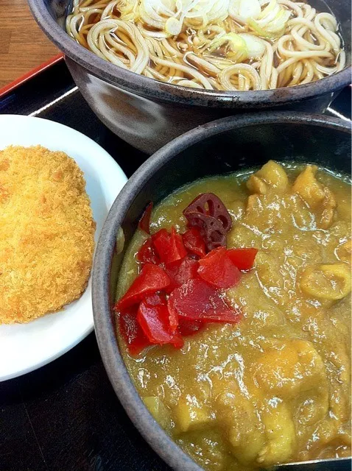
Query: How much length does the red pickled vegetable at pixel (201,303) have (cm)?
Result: 2.7cm
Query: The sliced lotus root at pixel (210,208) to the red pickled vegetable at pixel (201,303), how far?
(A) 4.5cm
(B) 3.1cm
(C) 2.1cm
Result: (A) 4.5cm
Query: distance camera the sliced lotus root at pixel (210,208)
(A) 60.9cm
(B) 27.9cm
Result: (B) 27.9cm
